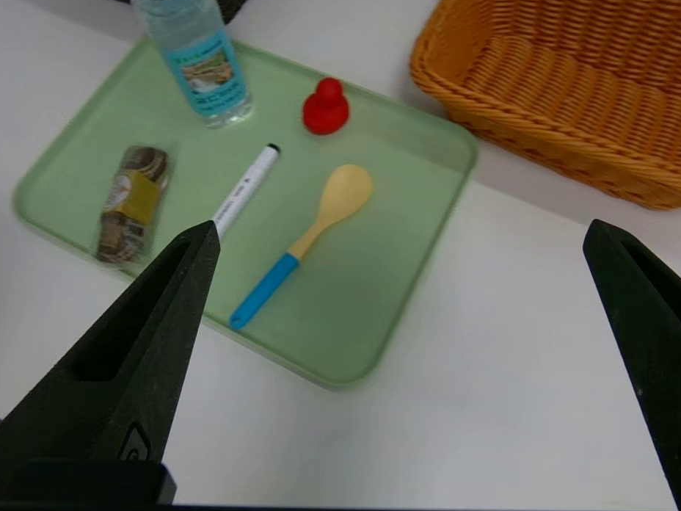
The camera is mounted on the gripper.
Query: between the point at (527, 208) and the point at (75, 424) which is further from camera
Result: The point at (527, 208)
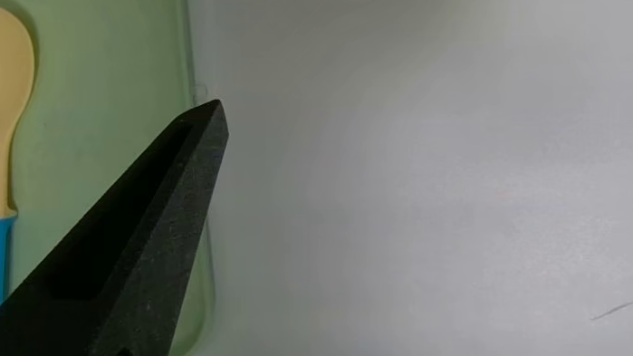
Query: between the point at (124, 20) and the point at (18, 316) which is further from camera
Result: The point at (124, 20)
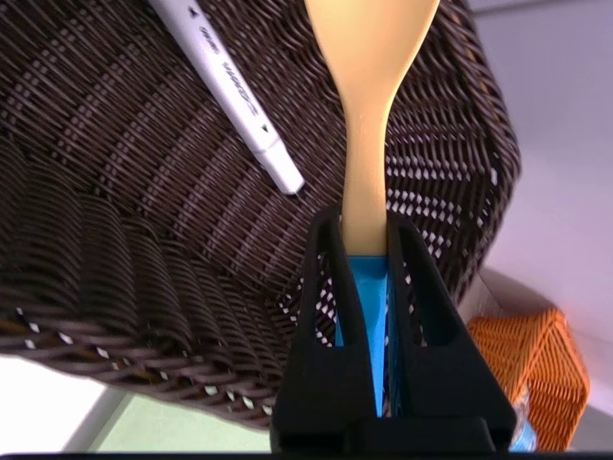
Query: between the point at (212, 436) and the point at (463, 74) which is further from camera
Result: The point at (212, 436)
